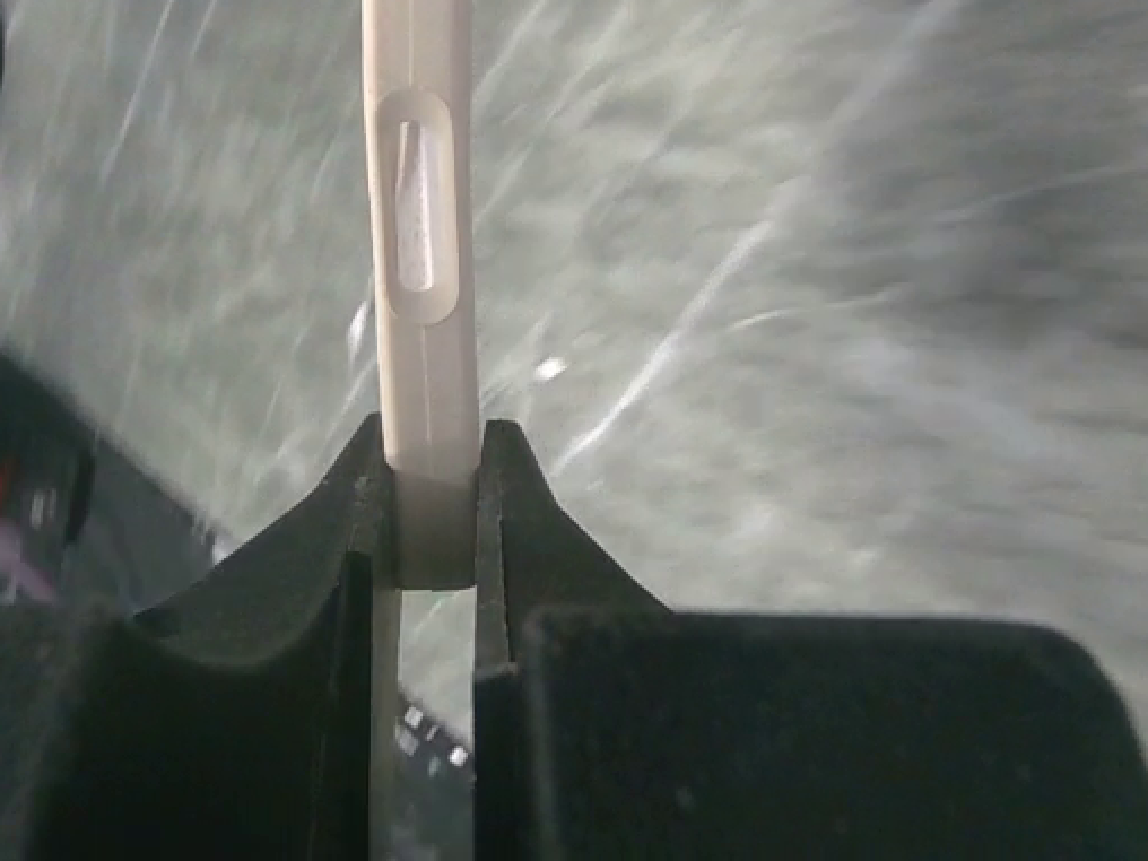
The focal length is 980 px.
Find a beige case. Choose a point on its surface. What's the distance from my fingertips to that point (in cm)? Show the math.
Where the fingertips would meet: pixel (447, 437), depth ≈ 14.9 cm
Beige case: pixel (405, 159), depth ≈ 11.1 cm
Ahead = object depth - fingertip depth = 11.1 - 14.9 = -3.8 cm
Right of the fingertips ≈ -0.3 cm
Down from the fingertips ≈ -3.6 cm
Straight-line distance = √(ahead² + right² + down²) = √((-3.8)² + (-0.3)² + (-3.6)²) = 5.2 cm
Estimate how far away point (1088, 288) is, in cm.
21.4
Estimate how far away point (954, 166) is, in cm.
23.1
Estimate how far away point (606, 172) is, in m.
0.293
